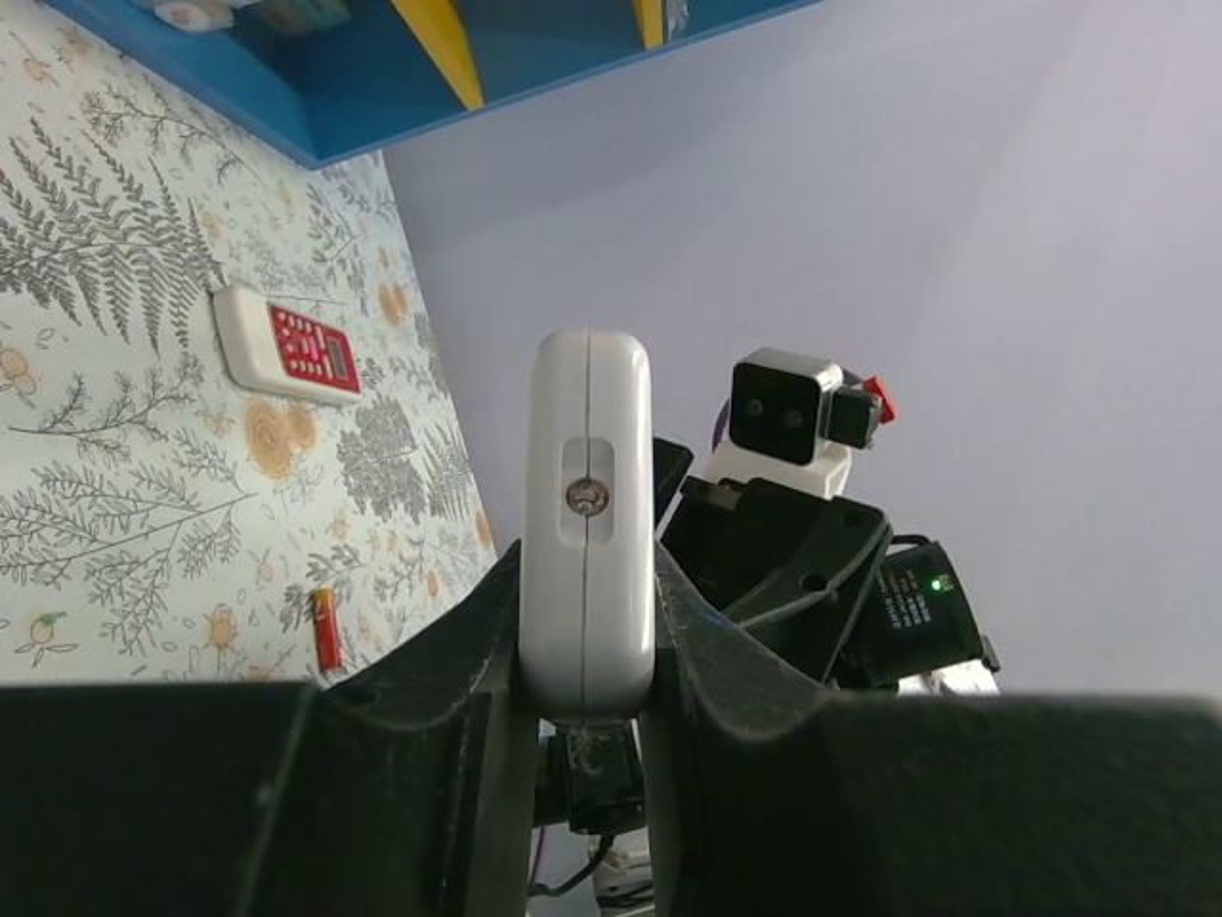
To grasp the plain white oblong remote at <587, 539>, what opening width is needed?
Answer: 17 millimetres
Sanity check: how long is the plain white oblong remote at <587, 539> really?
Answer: 54 millimetres
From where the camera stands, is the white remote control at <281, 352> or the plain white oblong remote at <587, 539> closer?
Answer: the plain white oblong remote
